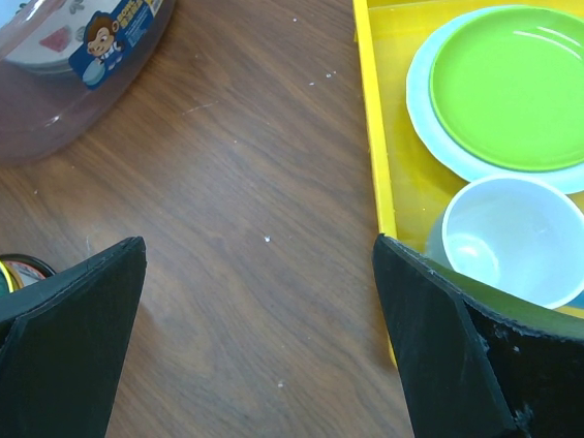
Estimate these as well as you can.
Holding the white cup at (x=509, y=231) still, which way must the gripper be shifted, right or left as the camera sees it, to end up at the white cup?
Right

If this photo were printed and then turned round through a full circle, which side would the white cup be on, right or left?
Right

